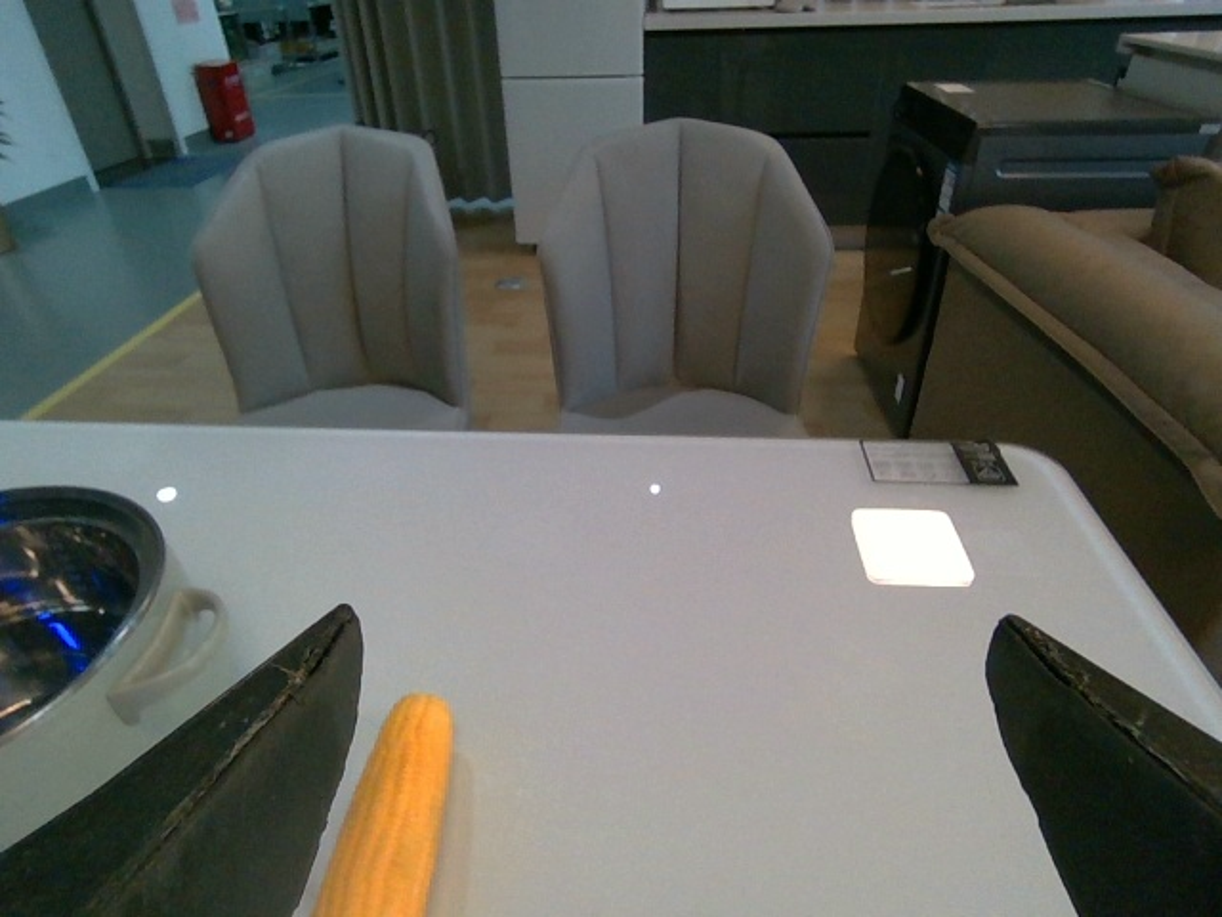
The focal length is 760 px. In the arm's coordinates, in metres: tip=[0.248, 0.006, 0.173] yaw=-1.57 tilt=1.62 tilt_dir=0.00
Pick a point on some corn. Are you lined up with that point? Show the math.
Corn: at (392, 814)
Spot straight below the gripper: below the picture
Gap right in the picture ≈ -0.128 m
Gap up in the picture ≈ 0.182 m
Picture right, in the arm's axes = (cos(yaw), sin(yaw)) = (cos(-1.57), sin(-1.57)) = (0.001, -1.000)
Picture up, in the arm's axes = (-sin(yaw), cos(yaw)) = (1.000, 0.001)
Move = gap right × picture right + gap up × picture up = -0.128 × (0.001, -1.000) + 0.182 × (1.000, 0.001) = (0.182, 0.128) m
Target = tip + move = (0.248, 0.006) + (0.182, 0.128) = (0.430, 0.134) m
Length of the move = √(0.182² + 0.128²) = 0.223 m
Lined up (within 0.02 m)? 0.223 ≥ 0.02, so no
